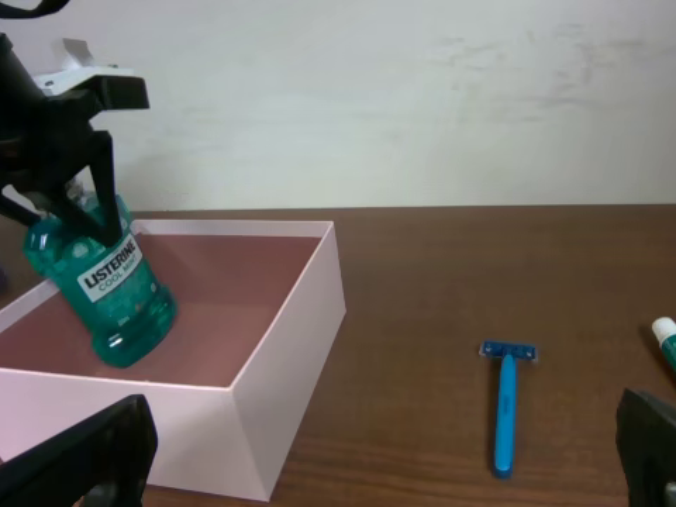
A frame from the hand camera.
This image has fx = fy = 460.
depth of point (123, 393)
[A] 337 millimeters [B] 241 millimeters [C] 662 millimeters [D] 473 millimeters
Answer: B
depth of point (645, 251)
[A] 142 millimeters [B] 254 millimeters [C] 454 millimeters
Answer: C
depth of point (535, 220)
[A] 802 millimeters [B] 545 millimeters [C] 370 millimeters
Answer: B
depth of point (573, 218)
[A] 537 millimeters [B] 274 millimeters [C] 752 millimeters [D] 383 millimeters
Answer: A
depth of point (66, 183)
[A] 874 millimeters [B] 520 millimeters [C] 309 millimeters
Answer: C
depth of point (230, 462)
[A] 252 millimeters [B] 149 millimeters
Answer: A
